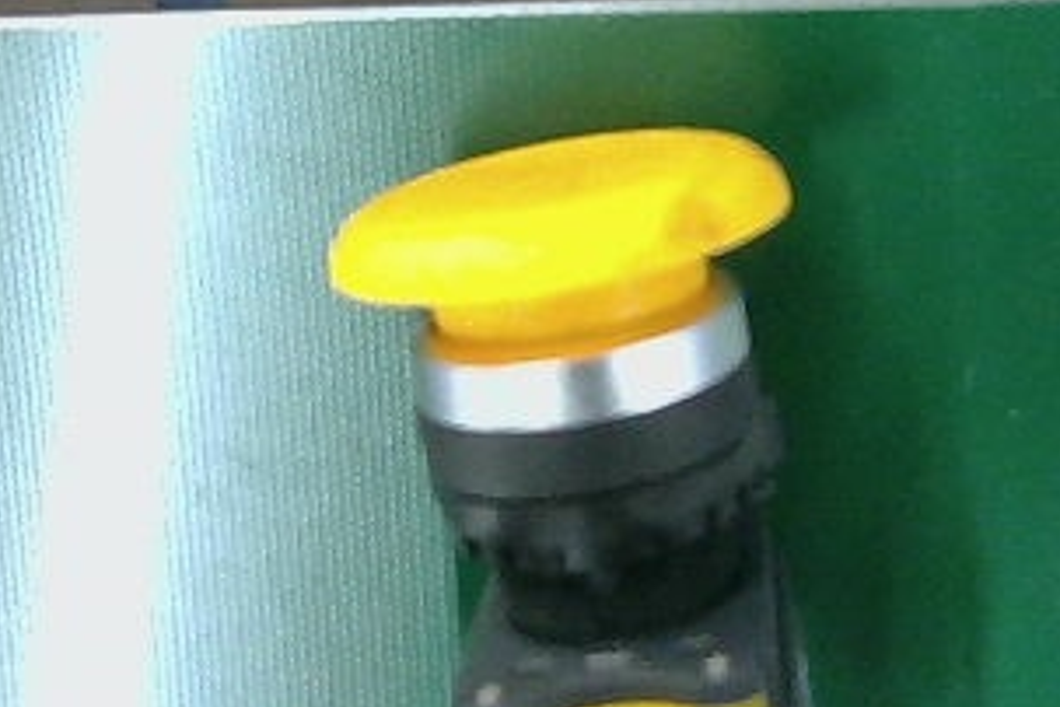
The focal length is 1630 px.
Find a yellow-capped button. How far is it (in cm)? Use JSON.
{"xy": [564, 246], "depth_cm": 13.8}
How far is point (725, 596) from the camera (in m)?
0.143
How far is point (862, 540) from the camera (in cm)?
16.3
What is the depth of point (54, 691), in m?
0.170
